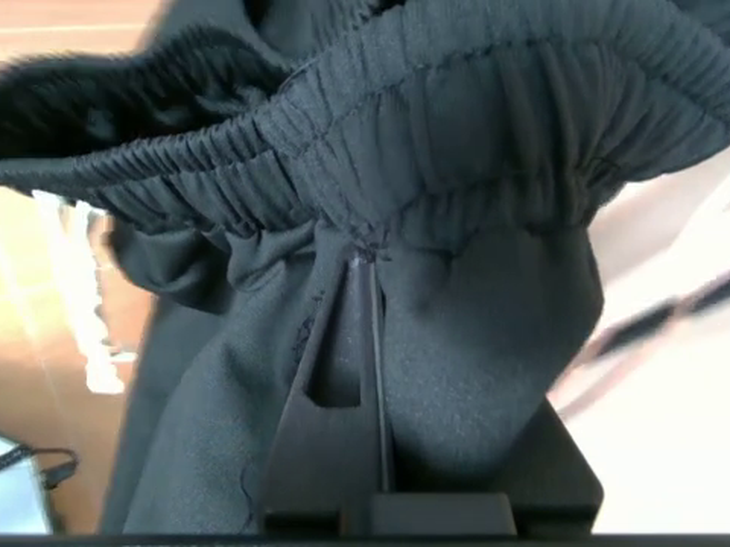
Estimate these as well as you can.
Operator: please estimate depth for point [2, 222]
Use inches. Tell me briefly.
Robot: Relative to the camera, point [2, 222] sits at a depth of 43.2 inches.
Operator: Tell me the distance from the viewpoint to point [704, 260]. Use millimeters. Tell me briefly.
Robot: Measured from the camera, point [704, 260] is 709 millimeters away.
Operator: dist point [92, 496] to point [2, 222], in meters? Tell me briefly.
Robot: The Euclidean distance from point [92, 496] to point [2, 222] measures 0.649 meters.
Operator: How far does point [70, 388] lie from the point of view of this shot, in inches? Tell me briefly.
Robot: The distance between the lens and point [70, 388] is 40.3 inches.
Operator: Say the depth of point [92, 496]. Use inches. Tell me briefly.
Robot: The camera is separated from point [92, 496] by 37.6 inches.
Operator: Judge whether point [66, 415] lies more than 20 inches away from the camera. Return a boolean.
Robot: True
